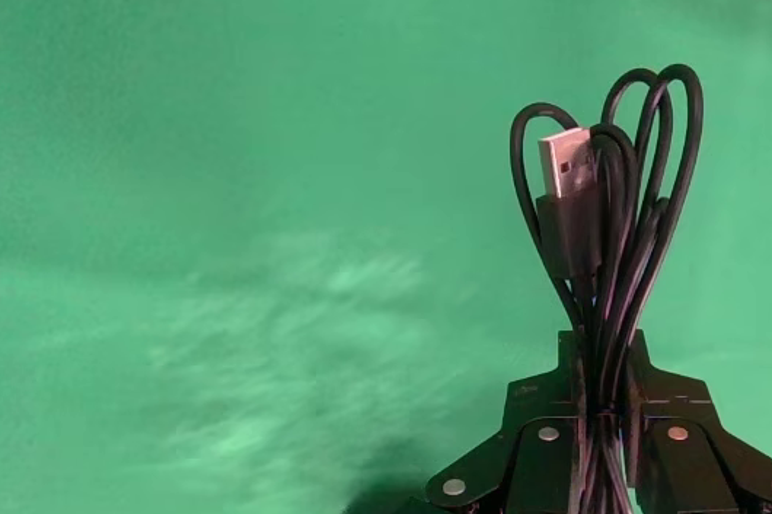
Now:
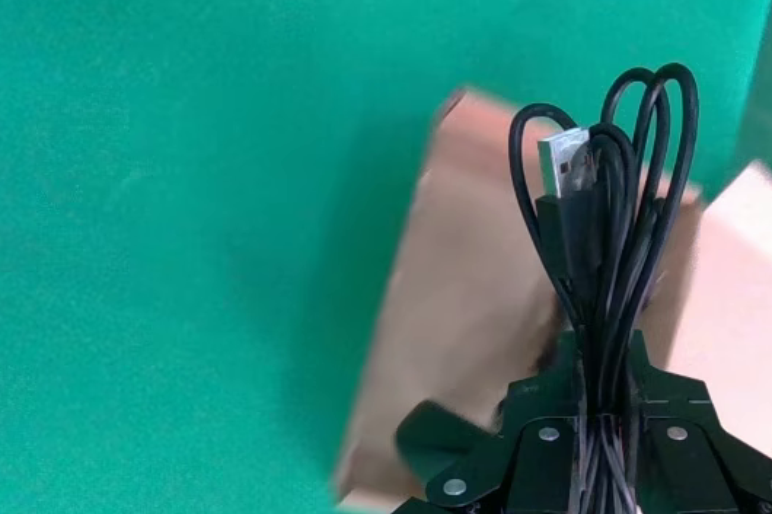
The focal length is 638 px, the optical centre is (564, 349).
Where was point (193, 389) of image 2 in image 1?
out of view
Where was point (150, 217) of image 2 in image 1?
out of view
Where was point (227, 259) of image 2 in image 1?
out of view
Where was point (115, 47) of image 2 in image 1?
out of view
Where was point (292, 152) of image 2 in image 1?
out of view
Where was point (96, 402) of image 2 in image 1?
out of view
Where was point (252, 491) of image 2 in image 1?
out of view
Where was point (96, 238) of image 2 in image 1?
out of view
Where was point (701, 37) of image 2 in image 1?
out of view
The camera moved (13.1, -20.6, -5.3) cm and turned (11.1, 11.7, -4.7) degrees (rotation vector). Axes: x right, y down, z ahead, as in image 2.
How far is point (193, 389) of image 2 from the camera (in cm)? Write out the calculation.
Match in image 1: out of view, so can't triangulate
Depth by eye ≈ 34.2 cm
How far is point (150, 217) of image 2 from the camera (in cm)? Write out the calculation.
Match in image 1: out of view, so can't triangulate
Depth by eye ≈ 33.2 cm
